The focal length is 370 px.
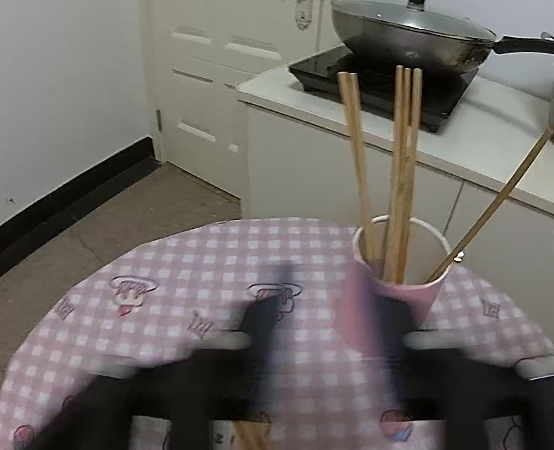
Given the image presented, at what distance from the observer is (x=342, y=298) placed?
0.32 meters

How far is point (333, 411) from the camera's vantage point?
0.926 feet

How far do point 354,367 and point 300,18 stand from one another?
3.202 feet

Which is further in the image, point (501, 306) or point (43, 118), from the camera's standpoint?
point (43, 118)

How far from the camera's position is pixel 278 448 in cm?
25.8

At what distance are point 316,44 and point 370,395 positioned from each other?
96.8 cm

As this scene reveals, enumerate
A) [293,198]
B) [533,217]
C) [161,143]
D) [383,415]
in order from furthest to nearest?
[161,143] > [293,198] > [533,217] > [383,415]

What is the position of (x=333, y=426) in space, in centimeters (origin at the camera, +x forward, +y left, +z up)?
(27.1, -4.0, -16.8)

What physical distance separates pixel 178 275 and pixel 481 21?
835 mm

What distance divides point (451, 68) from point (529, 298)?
401 millimetres

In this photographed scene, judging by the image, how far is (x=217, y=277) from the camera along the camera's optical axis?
392 mm

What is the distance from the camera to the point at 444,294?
370 mm

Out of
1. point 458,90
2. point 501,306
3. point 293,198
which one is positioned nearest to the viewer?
point 501,306

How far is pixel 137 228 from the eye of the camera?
1.47 m

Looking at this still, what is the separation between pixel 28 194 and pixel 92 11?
0.81 m

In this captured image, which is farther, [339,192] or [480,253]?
[339,192]

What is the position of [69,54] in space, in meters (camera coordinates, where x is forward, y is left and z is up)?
(1.216, 0.875, 0.648)

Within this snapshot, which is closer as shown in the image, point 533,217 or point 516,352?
point 516,352

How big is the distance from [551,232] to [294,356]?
38.2 cm

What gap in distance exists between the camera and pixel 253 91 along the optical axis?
1.973ft

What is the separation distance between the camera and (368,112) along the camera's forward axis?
0.55 metres

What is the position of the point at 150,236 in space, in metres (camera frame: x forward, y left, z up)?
(1.428, 0.507, -0.057)

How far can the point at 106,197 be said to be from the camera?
160.1 cm
